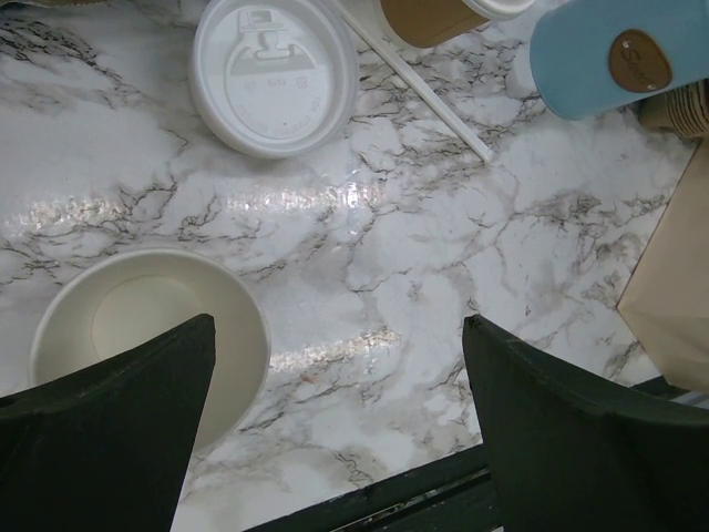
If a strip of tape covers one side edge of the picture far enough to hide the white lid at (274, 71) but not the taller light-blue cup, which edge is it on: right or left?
Left.
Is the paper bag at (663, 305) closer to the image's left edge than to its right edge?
No.
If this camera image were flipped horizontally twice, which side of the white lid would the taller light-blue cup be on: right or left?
Right.
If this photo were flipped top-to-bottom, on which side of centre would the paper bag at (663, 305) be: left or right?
Right.
